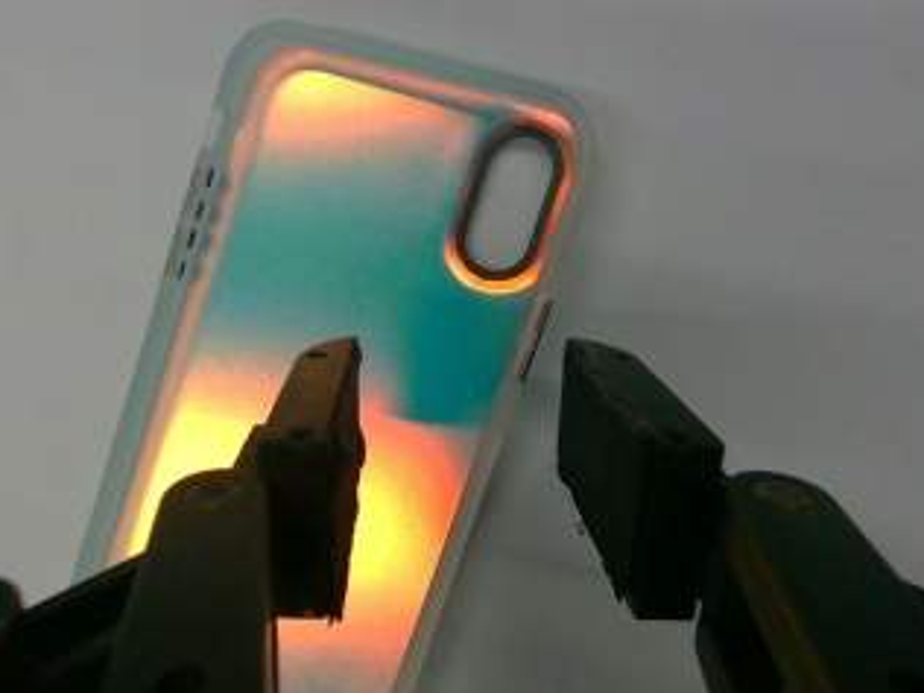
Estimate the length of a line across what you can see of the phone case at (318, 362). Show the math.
Physical size: about 7.8 cm
Opposite edges: (152, 312), (504, 419)
Size in the image = sqrt((504 - 152)^2 + (419 - 312)^2) = 368 px
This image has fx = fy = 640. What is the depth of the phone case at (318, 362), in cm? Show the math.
Depth = focal length * physical size / size in the image = 640 * 7.8 / 368 = 13.6 cm
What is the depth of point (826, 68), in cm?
11.3
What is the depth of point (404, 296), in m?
0.127
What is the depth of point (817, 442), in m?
0.116
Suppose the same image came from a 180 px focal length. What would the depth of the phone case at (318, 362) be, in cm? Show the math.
Depth = focal length * physical size / size in the image = 180 * 7.8 / 368 = 3.8 cm
